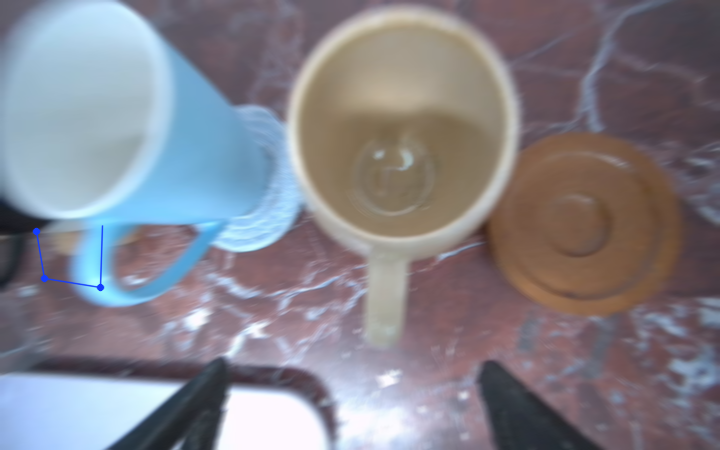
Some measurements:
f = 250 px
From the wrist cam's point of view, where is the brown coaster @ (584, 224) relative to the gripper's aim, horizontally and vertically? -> 155 mm right / 14 mm up.
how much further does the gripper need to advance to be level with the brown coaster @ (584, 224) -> About 85 mm.
